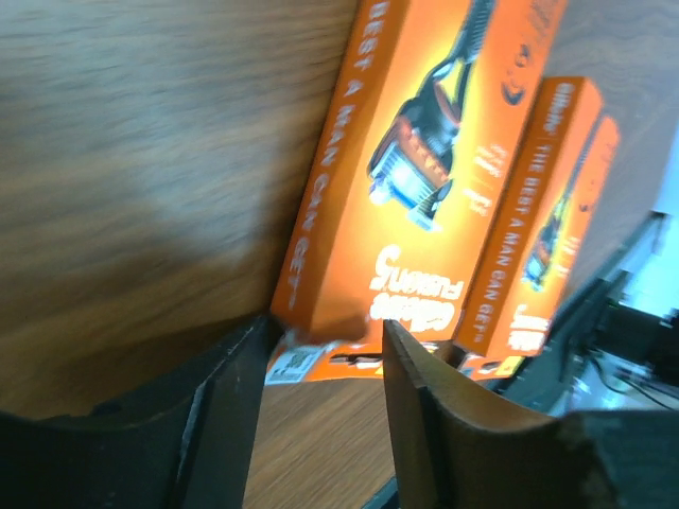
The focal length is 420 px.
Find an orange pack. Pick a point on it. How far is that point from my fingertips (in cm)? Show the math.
Where the fingertips would meet: at (323, 326), depth ≈ 14.8 cm
Orange pack: at (557, 179), depth ≈ 24.9 cm
Ahead = object depth - fingertip depth = 24.9 - 14.8 = 10.1 cm
Right of the fingertips ≈ 13.6 cm
Down from the fingertips ≈ -7.2 cm
Straight-line distance = sqrt(ahead^2 + right^2 + down^2) = sqrt(10.1^2 + 13.6^2 + (-7.2)^2) = 18.4 cm
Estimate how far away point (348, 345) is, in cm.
15.9
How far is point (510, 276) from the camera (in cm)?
24.7
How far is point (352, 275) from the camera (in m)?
0.15
